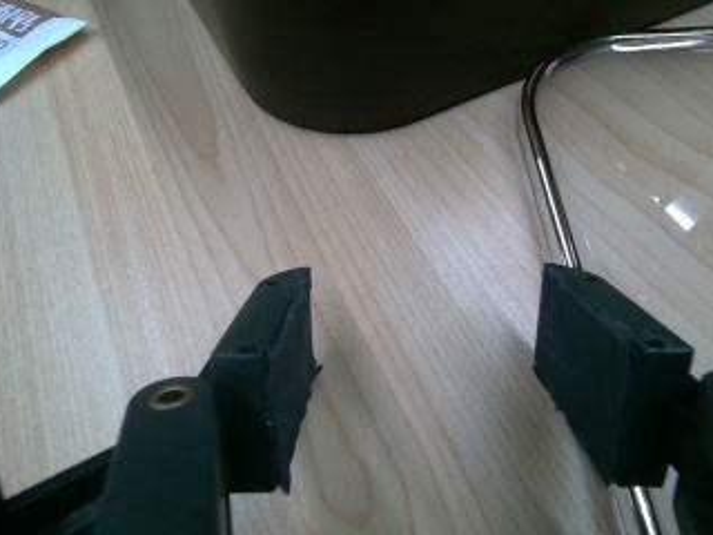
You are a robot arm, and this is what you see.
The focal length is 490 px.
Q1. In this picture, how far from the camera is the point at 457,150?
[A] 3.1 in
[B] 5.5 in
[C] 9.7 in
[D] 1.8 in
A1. B

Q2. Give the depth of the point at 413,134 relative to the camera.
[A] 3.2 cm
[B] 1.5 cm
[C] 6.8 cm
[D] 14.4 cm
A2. D

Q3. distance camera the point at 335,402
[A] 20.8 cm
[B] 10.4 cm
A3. B

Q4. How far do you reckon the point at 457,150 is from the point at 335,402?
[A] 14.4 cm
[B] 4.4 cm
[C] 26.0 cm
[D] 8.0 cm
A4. D

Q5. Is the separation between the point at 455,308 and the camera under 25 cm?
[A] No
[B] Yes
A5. B

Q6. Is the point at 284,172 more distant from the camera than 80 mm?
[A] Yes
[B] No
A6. A

